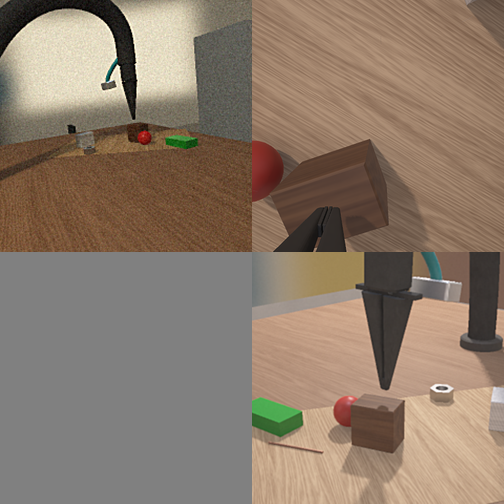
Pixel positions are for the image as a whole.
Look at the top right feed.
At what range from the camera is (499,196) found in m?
0.19

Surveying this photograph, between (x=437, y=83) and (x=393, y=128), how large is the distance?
0.05m

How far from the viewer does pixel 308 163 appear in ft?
0.55

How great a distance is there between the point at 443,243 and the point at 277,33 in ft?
0.69

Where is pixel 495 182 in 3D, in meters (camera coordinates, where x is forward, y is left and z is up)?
(0.185, -0.094, -0.045)

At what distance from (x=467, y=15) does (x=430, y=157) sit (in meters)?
0.11

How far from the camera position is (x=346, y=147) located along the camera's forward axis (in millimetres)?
178

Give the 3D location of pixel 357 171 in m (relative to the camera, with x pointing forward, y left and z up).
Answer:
(0.125, 0.011, -0.025)

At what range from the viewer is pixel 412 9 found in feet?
0.54

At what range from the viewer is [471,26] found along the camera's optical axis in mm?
165

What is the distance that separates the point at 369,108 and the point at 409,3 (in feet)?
0.26

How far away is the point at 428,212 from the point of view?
19.1 cm

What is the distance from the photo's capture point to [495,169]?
0.18m

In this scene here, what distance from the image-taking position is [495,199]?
0.617ft

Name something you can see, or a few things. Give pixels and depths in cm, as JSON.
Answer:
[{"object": "block", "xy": [335, 186], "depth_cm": 12.7}]
